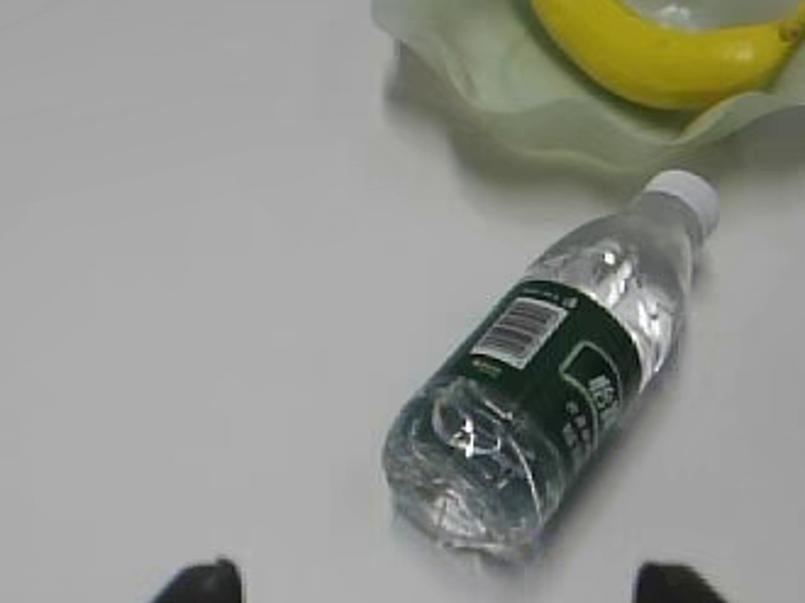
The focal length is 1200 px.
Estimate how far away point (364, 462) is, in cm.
42.6
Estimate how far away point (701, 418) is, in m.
0.441
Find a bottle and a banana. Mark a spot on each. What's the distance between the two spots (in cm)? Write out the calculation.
Bottle: pixel (486, 450), depth ≈ 36.9 cm
Banana: pixel (654, 64), depth ≈ 53.3 cm
Offset in the image plane ≈ 17.6 cm
Depth offset = 53.3 - 36.9 = 16.4 cm
Distance = √(offset in the image plane² + depth offset²) = √(17.6² + 16.4²) = 24.1 cm
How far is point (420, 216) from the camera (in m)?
0.514
